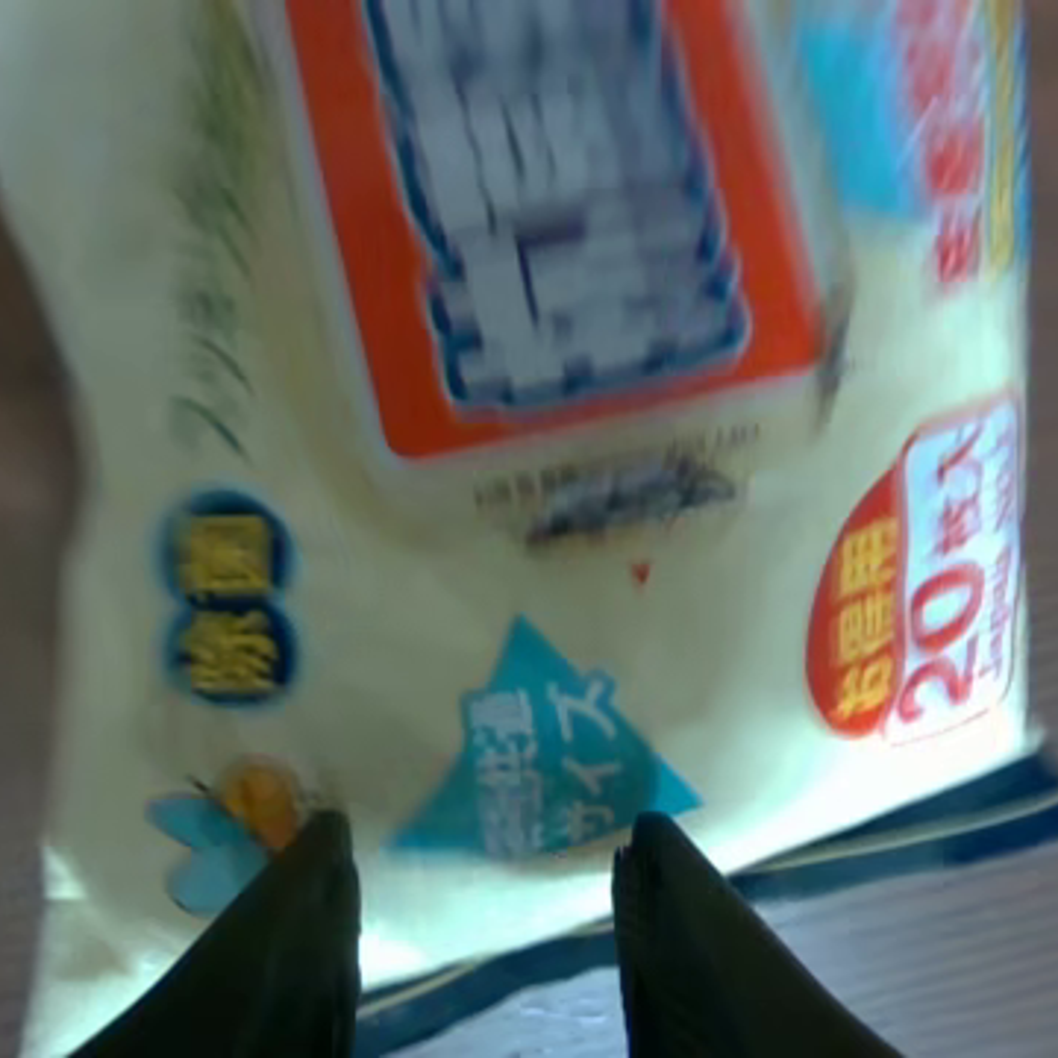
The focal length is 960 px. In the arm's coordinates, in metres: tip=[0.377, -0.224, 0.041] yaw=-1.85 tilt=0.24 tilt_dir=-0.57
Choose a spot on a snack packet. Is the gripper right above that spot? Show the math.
Snack packet: at (536, 277)
Going straight down, the gripper lands at: (466, 825)
Gap right in the image ≈ 0.007 m
Gap up in the image ≈ 0.057 m
Image right, in the arm's axes = (cos(yaw), sin(yaw)) = (cos(-1.85), sin(-1.85)) = (-0.276, -0.961)
Image up, in the arm's axes = (-sin(yaw), cos(yaw)) = (0.961, -0.276)
Move = gap right · image right + gap up · image up = 0.007 · (-0.276, -0.961) + 0.057 · (0.961, -0.276) = (0.053, -0.022) m
New position = tip + move = (0.377, -0.224) + (0.053, -0.022) = (0.430, -0.246) m
Distance to move = √(0.053² + (-0.022)²) = 0.057 m
Lined up (within 0.02 m)? 0.057 ≥ 0.02, so no
